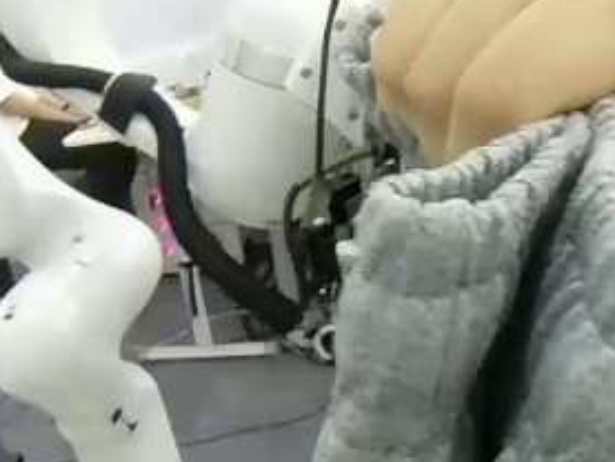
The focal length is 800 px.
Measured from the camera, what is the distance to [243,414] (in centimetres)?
255.7

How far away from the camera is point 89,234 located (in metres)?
0.782

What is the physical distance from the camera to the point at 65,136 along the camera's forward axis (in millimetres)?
2518

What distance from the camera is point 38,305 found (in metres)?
0.681

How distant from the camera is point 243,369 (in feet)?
9.197
